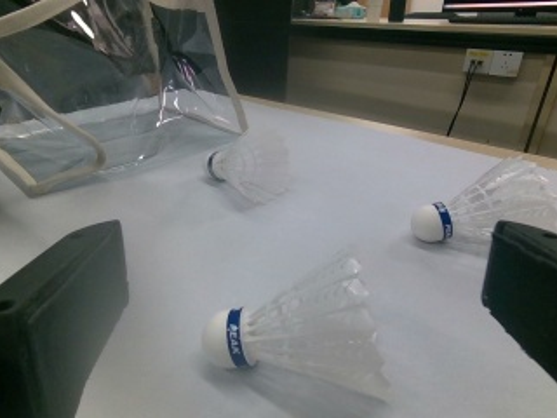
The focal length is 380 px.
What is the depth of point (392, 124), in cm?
157.3
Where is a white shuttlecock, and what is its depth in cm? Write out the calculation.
Position in the image: (509, 195)
Endpoints: (476, 179), (489, 239)
Apparent size = sqrt((489 - 476)^2 + (239 - 179)^2) = 61 px
True size: about 4.0 cm
Depth = focal length * true size / apparent size = 380 * 4.0 / 61 = 24.9 cm
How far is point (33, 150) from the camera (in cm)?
41.0
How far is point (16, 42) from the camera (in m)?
0.26
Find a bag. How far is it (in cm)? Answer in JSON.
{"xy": [35, 46], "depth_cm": 26.9}
